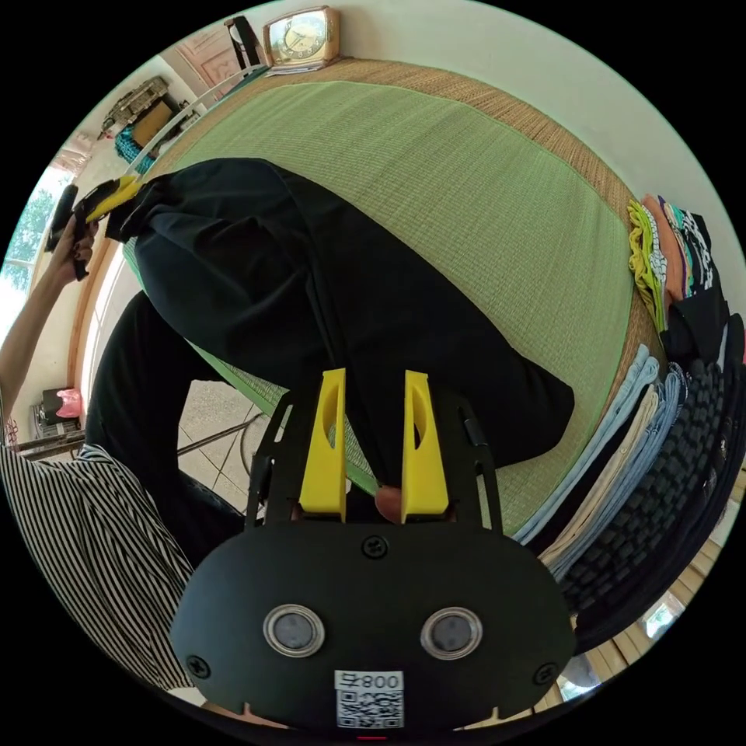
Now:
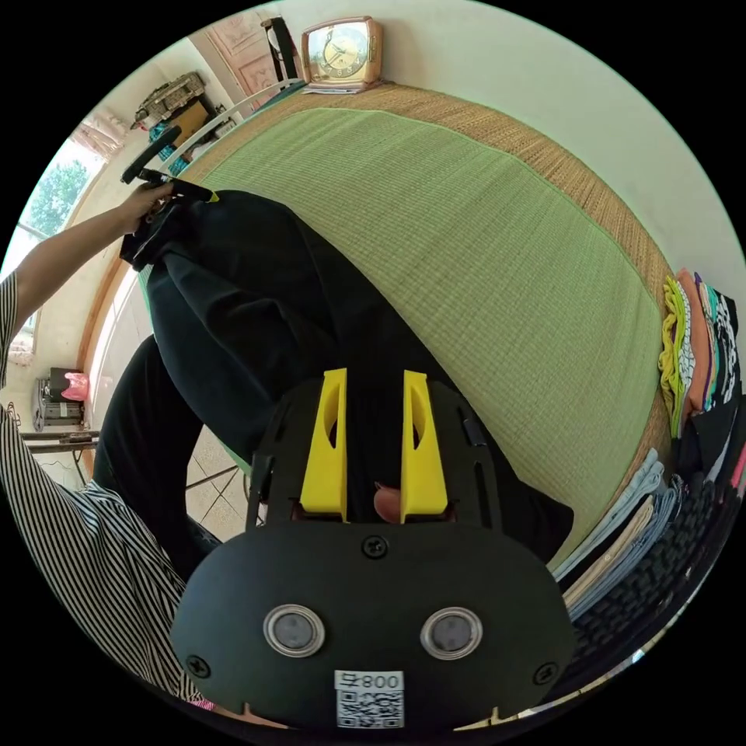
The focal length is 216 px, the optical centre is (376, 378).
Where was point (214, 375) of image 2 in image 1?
[199, 293]
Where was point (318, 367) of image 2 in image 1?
[294, 258]
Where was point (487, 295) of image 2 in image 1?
[441, 196]
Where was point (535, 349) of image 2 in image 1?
[493, 234]
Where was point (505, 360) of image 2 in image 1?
[465, 242]
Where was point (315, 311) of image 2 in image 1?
[290, 221]
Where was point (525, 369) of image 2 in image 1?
[486, 249]
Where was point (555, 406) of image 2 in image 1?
[523, 281]
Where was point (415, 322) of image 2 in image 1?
[378, 219]
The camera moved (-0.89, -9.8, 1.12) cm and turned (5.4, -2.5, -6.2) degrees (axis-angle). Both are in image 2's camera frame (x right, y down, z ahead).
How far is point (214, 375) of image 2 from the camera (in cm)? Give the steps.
In image 1: (199, 293)
Lens distortion: too large to triangulate
Depth by eye: about 20.0 cm
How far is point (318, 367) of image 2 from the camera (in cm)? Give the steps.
In image 1: (294, 258)
Lens distortion: too large to triangulate
Depth by eye: about 18.8 cm
